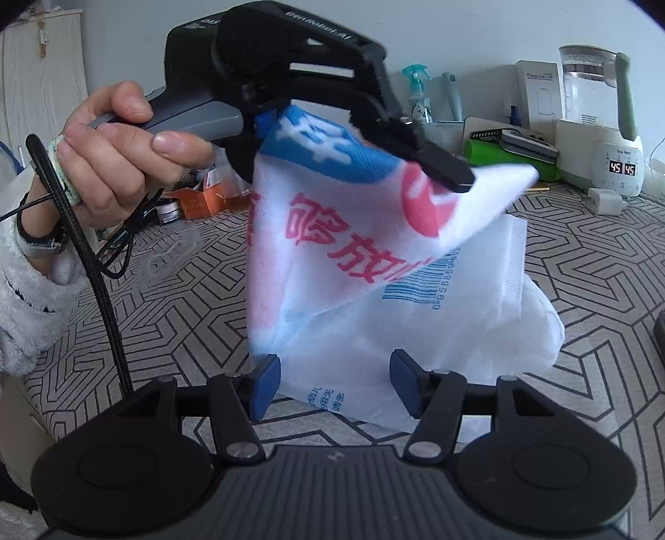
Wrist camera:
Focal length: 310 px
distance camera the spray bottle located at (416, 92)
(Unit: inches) 19.5
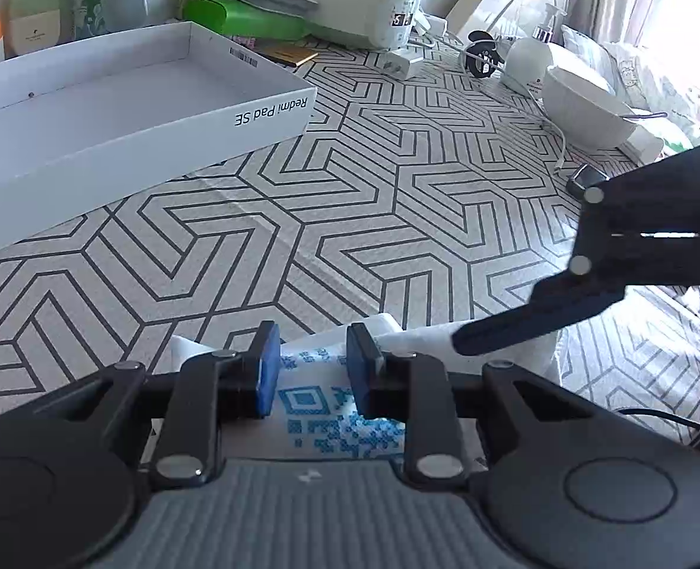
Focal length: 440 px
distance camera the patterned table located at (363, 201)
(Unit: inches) 11.3
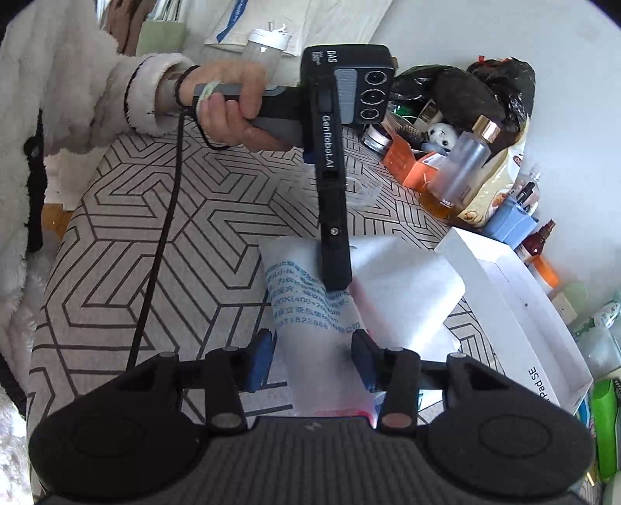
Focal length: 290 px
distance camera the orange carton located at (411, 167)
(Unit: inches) 17.7
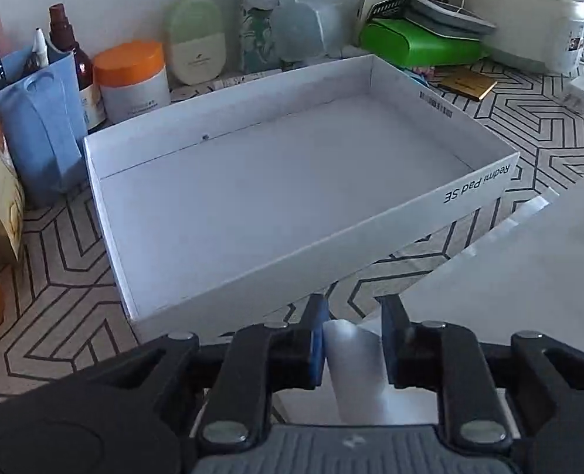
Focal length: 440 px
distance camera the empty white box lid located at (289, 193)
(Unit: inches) 12.0
